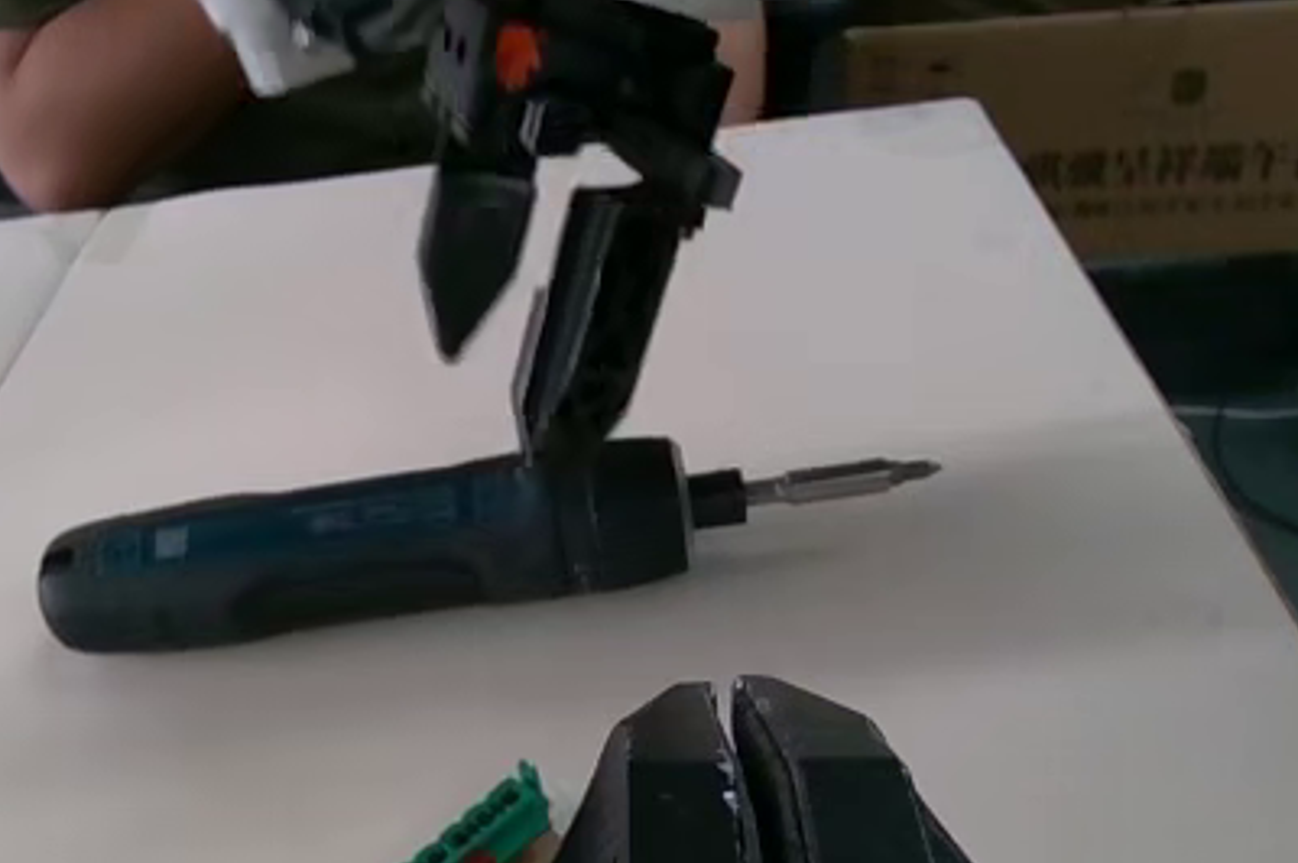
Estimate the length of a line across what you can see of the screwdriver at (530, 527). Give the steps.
Physical size ~ 24.7 cm
Edges: (40, 599), (936, 468)
Size in pixels = sqrt((936 - 40)**2 + (599 - 468)**2) = 906 px
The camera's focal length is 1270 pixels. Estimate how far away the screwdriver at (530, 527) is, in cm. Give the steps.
Distance from the camera = focal length * physical size / size in pixels = 1270 * 24.7 / 906 = 34.6 cm
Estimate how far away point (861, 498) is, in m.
0.361
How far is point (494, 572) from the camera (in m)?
0.328
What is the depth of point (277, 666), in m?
0.341
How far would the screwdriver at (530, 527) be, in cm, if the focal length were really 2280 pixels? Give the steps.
Distance from the camera = focal length * physical size / size in pixels = 2280 * 24.7 / 906 = 62.2 cm
